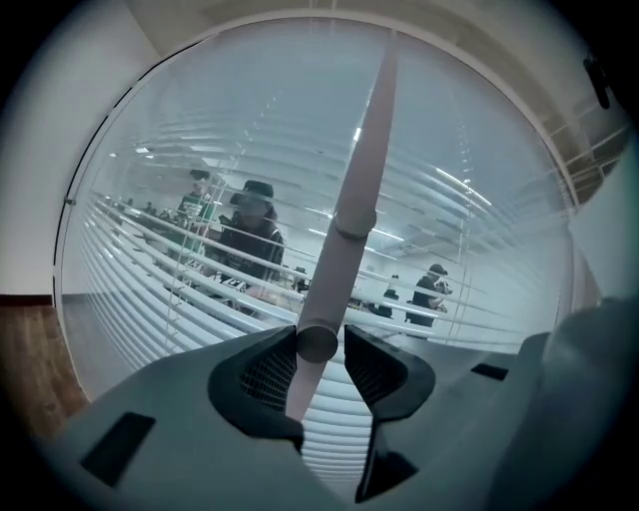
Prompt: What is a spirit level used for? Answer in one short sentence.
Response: It shows whether a surface is truly horizontal or vertical.

Prompt: distance from camera to the pale tilt wand @ (352,229)?
Response: 10.3 cm.

Prompt: Report the point-to-point distance between point (349,195) and the pale tilt wand @ (352,229).
Response: 2.6 cm.

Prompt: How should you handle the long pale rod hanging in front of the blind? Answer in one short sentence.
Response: Hold it gently and turn it slowly, without yanking it or bending it at the joints.

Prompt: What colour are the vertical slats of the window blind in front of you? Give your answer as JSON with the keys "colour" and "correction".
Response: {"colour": "white", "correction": "The slats run horizontally, not vertically."}

Prompt: Range to point (356,176)?
Response: 10.6 cm.

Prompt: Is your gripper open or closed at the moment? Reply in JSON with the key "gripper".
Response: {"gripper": "open"}

